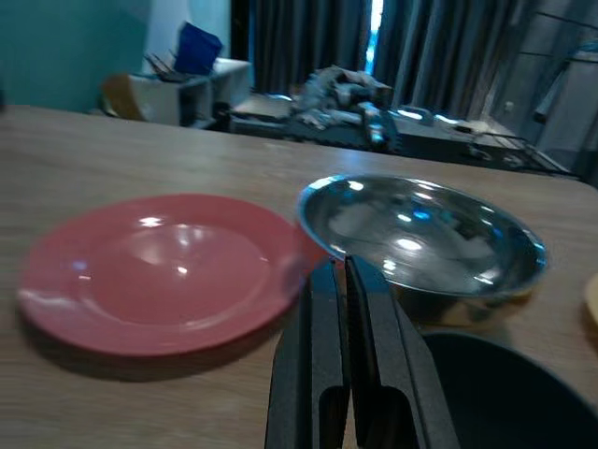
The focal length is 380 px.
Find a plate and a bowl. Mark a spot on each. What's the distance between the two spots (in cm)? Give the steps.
Plate: pixel (173, 273), depth ≈ 29.1 cm
Bowl: pixel (462, 264), depth ≈ 27.7 cm
Offset in the image plane ≈ 21.7 cm
Depth offset = 29.1 - 27.7 = 1.4 cm
Straight-line distance = √(offset in the image plane² + depth offset²) = √(21.7² + 1.4²) = 21.7 cm
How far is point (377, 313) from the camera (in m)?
0.081
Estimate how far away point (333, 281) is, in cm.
9.2
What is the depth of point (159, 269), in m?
0.295
